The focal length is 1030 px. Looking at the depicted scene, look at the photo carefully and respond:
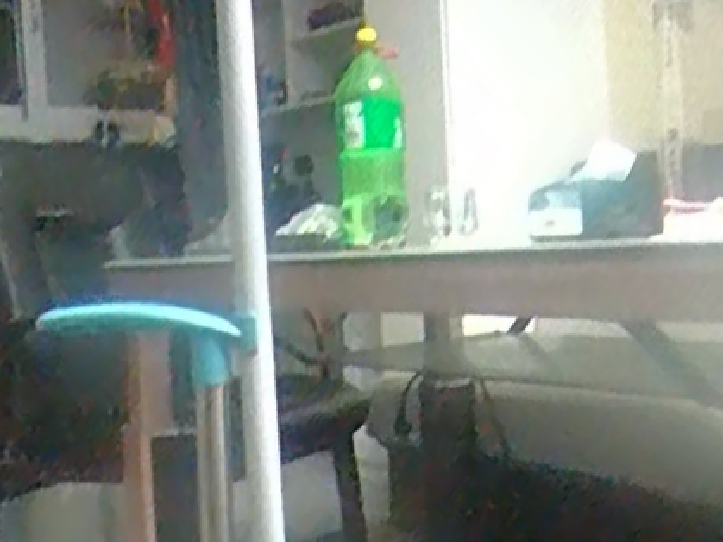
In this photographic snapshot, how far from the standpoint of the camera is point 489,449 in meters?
1.996

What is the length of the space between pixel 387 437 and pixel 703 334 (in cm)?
149.0

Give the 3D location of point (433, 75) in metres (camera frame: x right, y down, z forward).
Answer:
(0.169, -0.457, 2.394)

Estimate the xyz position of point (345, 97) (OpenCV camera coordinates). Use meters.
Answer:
(-0.023, -0.254, 1.512)

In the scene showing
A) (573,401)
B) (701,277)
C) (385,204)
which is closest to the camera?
(701,277)

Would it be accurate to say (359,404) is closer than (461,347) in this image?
No

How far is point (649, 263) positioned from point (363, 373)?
1434mm

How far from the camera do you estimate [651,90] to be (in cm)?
99.2

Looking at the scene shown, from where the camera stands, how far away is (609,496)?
1784mm

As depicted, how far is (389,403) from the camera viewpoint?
2163 millimetres

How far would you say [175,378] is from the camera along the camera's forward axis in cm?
58.8

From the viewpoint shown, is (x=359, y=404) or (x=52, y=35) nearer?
(x=52, y=35)

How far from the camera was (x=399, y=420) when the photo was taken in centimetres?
215.9

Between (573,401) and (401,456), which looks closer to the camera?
(573,401)

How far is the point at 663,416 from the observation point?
1537 mm

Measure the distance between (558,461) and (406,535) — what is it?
1.851ft

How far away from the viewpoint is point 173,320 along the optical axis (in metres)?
0.578

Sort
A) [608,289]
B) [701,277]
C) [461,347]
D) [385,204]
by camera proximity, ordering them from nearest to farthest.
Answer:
1. [701,277]
2. [608,289]
3. [385,204]
4. [461,347]

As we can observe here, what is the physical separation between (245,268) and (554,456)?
136.6cm

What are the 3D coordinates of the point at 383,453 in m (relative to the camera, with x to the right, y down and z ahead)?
(0.049, 0.396, 2.237)

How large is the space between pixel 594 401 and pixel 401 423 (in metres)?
0.590

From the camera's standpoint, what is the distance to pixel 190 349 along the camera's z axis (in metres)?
0.576

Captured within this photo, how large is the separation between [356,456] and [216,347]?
5.843ft
